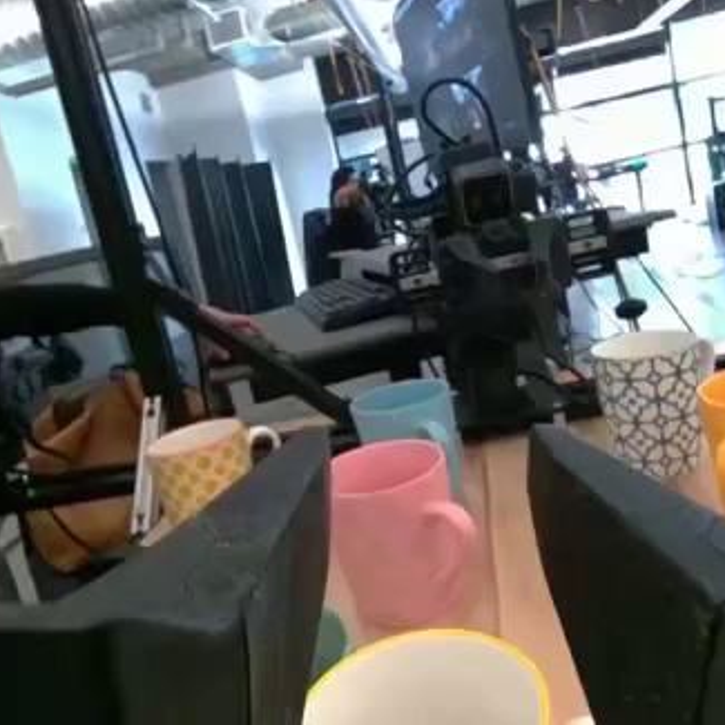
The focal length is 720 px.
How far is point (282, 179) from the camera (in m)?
4.890
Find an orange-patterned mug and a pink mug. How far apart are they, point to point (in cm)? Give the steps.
Orange-patterned mug: at (199, 456), depth ≈ 58.3 cm
Pink mug: at (402, 532), depth ≈ 44.2 cm
Gap in the image plane ≈ 16.0 cm
Depth gap = 58.3 − 44.2 = 14.1 cm
Straight-line distance = √(gap in the image plane² + depth gap²) = √(16.0² + 14.1²) = 21.3 cm
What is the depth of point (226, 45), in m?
4.711
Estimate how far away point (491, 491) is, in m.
0.624
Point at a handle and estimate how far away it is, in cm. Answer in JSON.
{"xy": [447, 516], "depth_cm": 43.2}
